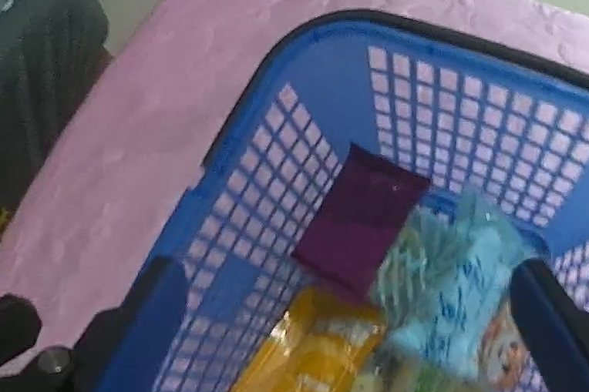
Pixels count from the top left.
After mirroring the image left-to-right, would the purple snack packet at <358, 225> sit to the left or right of the light blue packet at <454, 290>?
right
If a divider is placed between the light blue packet at <454, 290> and the purple snack packet at <358, 225>, on which side of it in the image does the light blue packet at <454, 290> end up, right or left?
right
